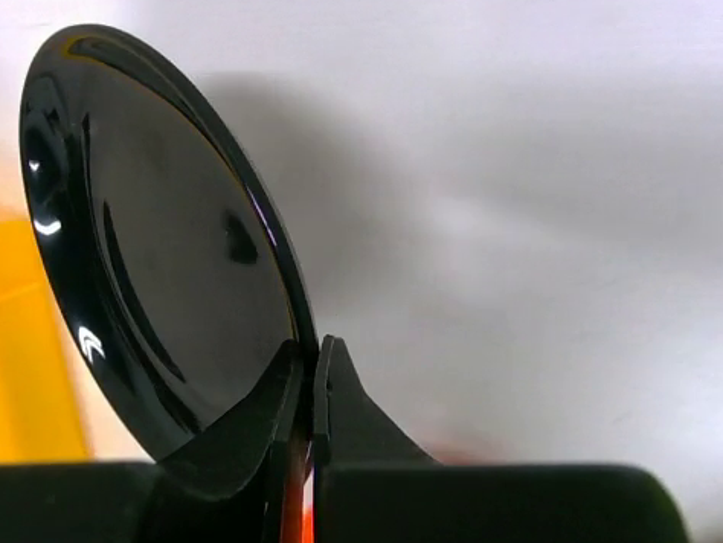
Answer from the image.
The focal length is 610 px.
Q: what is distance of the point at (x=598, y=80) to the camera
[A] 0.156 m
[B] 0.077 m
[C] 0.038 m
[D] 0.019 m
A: [A]
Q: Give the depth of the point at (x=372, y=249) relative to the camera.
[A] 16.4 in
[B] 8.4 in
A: [B]
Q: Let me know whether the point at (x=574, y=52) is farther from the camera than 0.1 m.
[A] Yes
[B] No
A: [A]
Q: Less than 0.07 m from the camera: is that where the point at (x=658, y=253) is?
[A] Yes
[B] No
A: [B]
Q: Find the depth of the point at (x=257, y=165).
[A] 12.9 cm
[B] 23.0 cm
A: [B]
